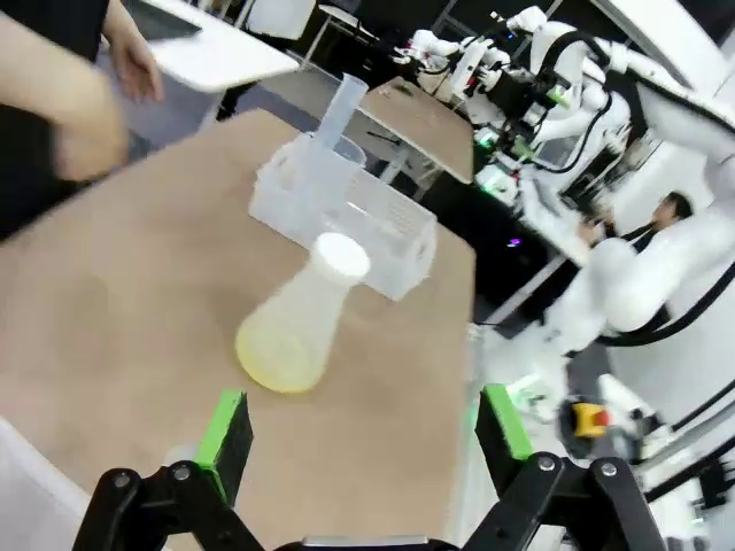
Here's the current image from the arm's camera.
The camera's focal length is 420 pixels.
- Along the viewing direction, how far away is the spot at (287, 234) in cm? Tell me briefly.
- It's roughly 60.9 centimeters from the lens.
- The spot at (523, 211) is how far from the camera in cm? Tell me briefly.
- The spot at (523, 211) sits about 177.6 centimeters away.
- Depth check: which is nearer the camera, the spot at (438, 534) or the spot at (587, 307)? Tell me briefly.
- The spot at (438, 534) sits closer.
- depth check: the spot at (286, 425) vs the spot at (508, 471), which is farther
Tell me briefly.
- The spot at (286, 425), I'd say.
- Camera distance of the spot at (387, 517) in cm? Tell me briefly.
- I'd estimate 38.3 centimeters.
